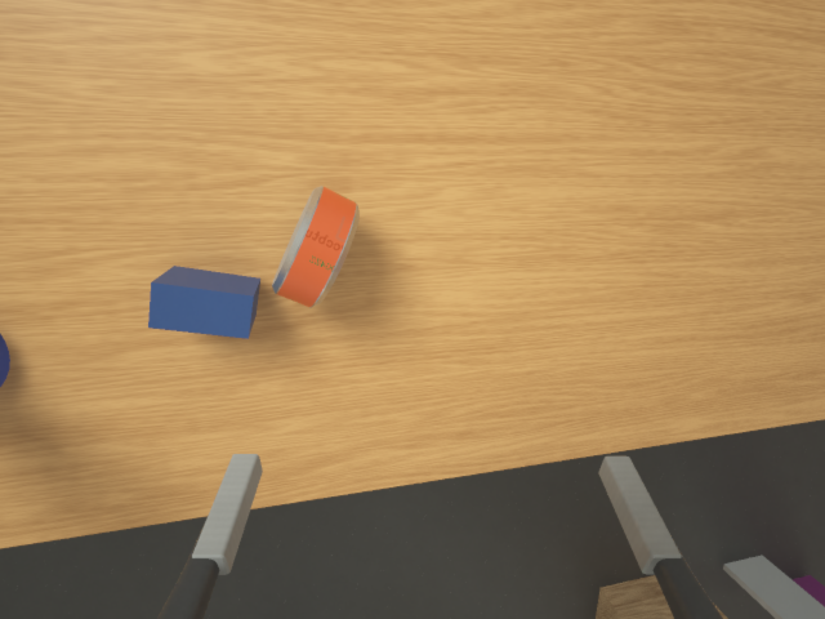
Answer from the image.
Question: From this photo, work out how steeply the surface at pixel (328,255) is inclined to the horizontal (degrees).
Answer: 5

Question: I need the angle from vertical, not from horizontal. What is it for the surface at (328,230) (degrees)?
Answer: 64

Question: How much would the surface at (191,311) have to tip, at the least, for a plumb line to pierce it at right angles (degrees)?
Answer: 0

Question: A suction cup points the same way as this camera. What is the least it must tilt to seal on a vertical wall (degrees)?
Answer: 69

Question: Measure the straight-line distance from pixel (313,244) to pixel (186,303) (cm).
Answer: 10.1

